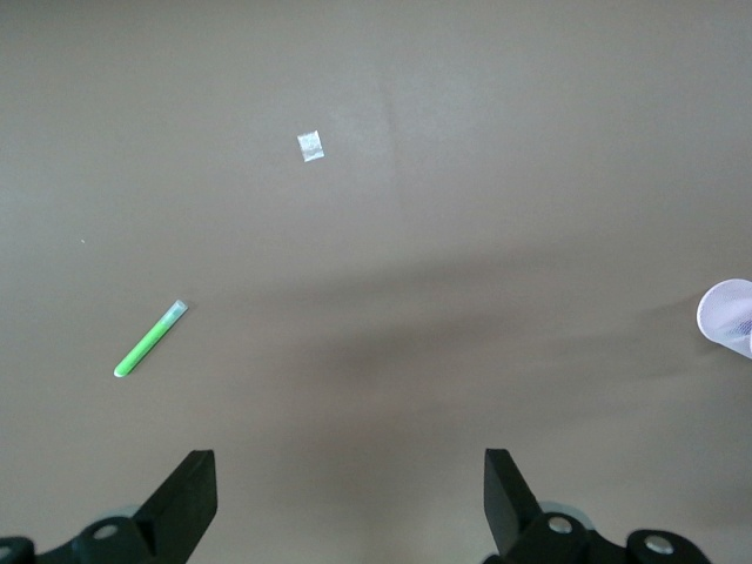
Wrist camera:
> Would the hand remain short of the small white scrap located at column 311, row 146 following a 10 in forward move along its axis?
Yes
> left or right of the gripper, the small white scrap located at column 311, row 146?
Left
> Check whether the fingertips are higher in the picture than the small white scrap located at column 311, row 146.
No
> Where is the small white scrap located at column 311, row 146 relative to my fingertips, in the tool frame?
2.7 in to the left, 7.5 in up, 14.7 in forward
